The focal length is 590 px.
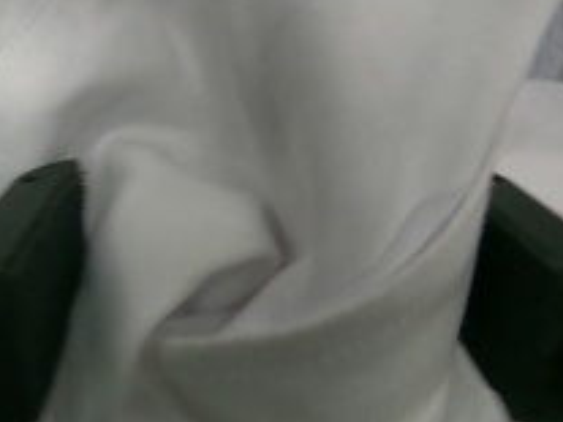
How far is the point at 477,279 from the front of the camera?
85 millimetres

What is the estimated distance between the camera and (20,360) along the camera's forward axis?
6.4cm

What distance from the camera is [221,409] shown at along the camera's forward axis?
0.257 feet

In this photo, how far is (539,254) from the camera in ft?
0.246

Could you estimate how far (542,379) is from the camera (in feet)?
0.239

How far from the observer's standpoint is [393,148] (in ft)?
0.253

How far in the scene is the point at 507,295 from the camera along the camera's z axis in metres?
0.079

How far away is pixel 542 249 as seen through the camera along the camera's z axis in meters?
0.076

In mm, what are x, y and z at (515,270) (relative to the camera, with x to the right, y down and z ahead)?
(28, 7, 78)

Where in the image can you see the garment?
(276, 112)
